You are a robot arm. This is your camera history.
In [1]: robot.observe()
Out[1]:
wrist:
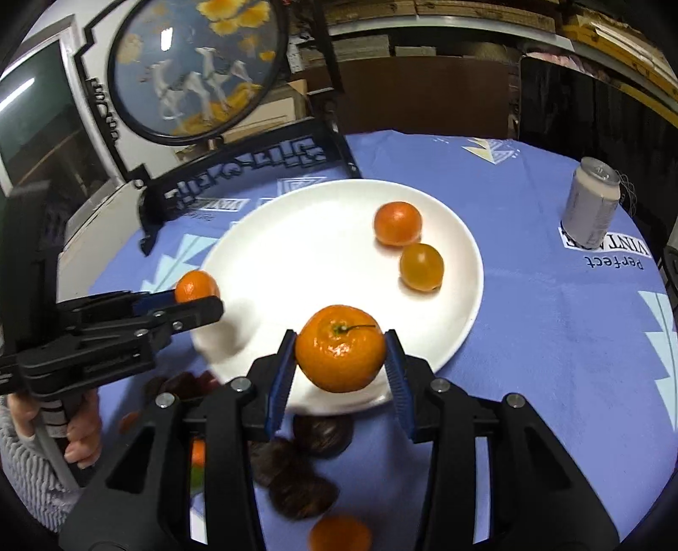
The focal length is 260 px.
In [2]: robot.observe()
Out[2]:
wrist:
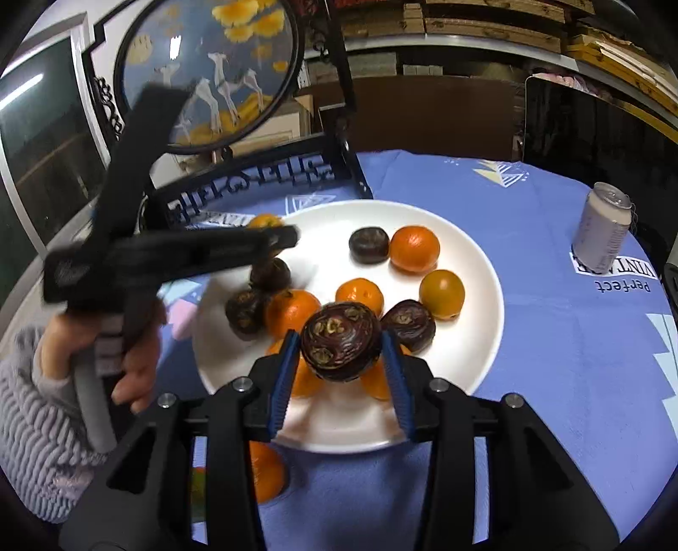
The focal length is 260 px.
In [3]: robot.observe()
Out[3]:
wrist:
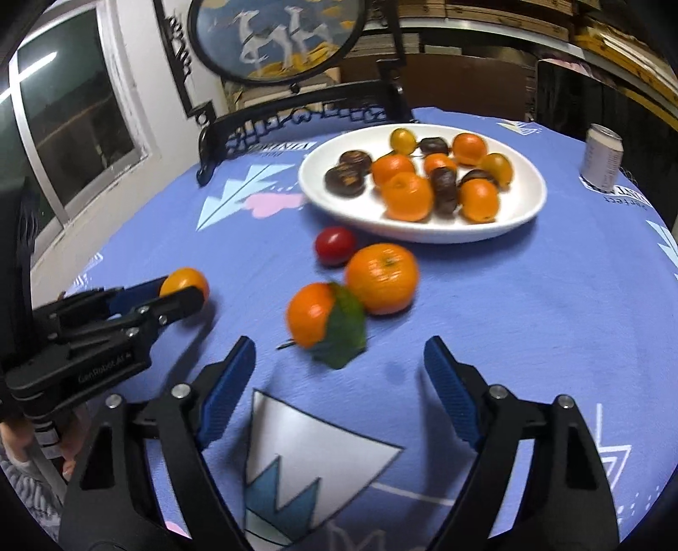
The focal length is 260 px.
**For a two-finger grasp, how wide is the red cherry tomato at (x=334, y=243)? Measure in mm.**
31

